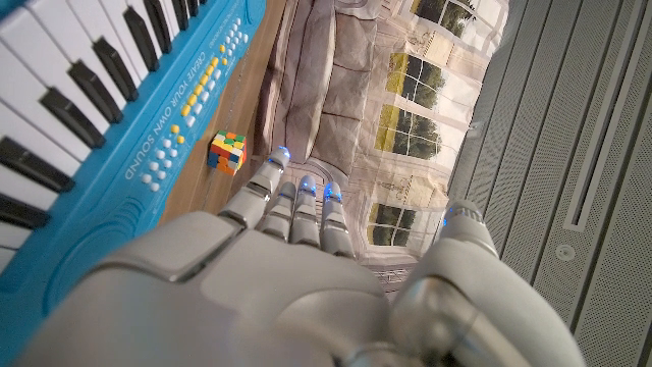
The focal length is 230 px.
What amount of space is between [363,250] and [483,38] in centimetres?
94.3

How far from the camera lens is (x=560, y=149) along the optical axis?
4.131 ft

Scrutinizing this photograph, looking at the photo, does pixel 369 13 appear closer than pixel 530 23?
Yes

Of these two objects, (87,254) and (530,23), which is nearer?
(87,254)

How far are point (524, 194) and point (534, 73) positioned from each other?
792 mm

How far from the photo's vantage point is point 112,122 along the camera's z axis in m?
0.146

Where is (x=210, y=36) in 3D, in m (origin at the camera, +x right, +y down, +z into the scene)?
(-0.116, -0.139, 0.219)

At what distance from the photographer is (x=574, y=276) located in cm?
105.5

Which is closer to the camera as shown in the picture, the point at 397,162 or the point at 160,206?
the point at 160,206

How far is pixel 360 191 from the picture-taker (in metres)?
0.879

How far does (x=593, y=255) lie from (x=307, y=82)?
4.686ft

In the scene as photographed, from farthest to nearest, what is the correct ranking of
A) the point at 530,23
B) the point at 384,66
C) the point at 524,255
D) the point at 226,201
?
the point at 530,23, the point at 524,255, the point at 384,66, the point at 226,201

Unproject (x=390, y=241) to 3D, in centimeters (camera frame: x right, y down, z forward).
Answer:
(25.3, 19.3, 94.6)

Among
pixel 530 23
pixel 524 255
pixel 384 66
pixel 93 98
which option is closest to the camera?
pixel 93 98

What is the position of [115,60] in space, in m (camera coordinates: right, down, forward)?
(-0.127, -0.071, 0.134)

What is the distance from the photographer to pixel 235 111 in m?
0.557

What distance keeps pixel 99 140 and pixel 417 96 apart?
90.8cm

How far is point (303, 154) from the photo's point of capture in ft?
2.690

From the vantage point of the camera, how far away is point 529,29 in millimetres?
1671

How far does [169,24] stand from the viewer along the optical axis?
17.4cm

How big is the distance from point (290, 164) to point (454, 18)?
32.36 inches

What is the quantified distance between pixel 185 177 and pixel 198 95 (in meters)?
0.205

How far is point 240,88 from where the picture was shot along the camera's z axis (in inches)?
21.27
